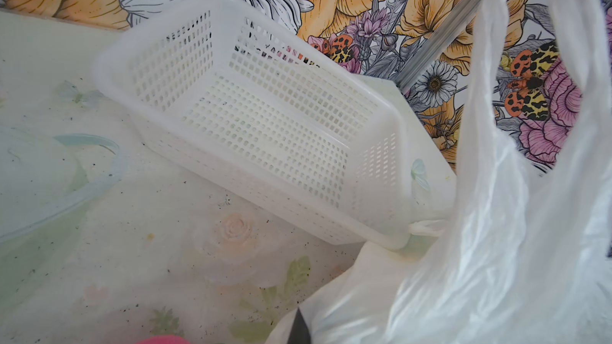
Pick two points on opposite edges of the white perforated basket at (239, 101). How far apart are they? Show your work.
Real size: about 35.7 cm
Opposite edges: (126, 32), (409, 202)
Size in the image = sqrt((409 - 126)^2 + (202 - 32)^2) = 330 px
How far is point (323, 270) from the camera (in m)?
0.34
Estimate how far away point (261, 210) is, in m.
0.34
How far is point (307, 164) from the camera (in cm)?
42.4
